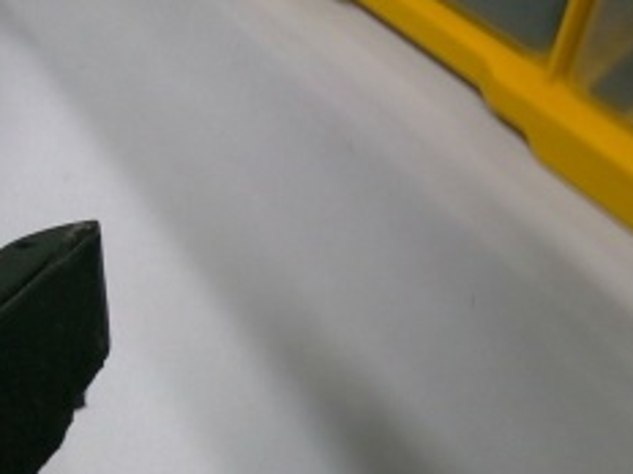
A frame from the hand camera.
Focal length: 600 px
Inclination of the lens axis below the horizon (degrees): 59 deg
